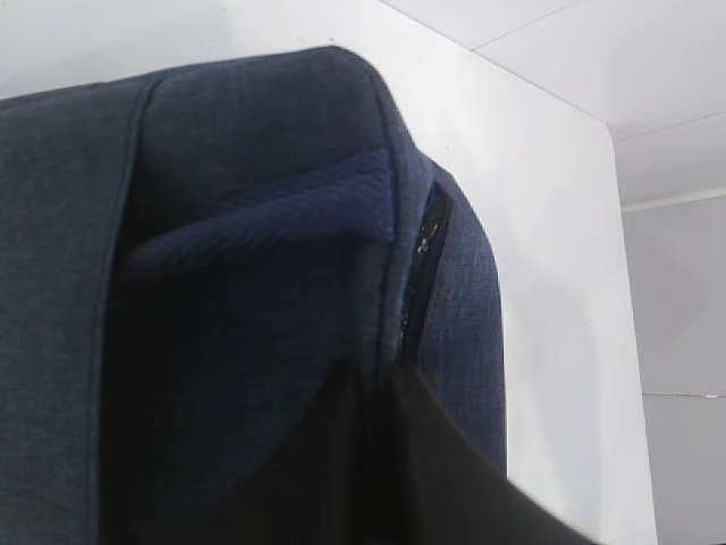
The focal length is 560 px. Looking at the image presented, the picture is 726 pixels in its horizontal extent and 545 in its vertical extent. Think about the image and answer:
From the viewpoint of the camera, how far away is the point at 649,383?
3.624 ft

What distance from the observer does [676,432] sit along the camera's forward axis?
1060mm

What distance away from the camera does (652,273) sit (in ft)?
3.693

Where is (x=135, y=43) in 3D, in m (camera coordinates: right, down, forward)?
(-0.127, -0.118, 0.316)

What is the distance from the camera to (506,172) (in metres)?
0.600

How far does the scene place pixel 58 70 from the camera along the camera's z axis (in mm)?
284

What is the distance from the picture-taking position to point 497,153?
59.1 cm

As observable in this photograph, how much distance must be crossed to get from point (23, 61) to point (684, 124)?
825mm

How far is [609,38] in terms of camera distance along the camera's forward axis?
0.572 m

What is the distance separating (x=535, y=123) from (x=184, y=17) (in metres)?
0.454

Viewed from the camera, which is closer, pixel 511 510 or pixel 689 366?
pixel 511 510

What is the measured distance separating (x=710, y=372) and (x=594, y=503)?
561 millimetres

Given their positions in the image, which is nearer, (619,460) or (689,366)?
(619,460)

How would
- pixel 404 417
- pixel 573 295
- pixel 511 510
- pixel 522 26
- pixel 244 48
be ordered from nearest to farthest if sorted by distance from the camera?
pixel 511 510, pixel 404 417, pixel 244 48, pixel 522 26, pixel 573 295

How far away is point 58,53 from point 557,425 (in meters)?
0.554

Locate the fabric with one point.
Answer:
(250, 227)

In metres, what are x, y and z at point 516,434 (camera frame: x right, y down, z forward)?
(0.148, 0.173, 0.538)

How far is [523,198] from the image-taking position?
0.618 metres
